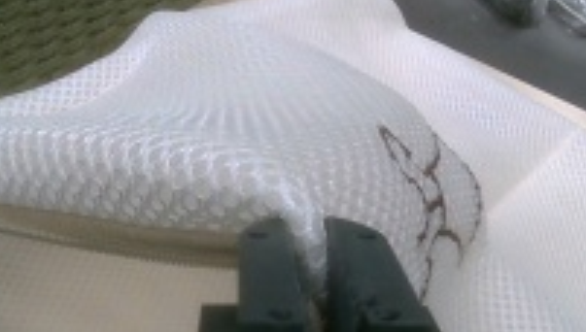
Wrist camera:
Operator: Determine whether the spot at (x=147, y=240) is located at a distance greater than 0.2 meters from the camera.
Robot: No.
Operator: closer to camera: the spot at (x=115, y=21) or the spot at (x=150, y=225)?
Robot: spot at (x=150, y=225)
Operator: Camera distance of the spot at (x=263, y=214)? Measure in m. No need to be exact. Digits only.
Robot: 0.12
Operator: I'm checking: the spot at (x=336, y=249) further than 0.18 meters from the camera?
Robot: No.
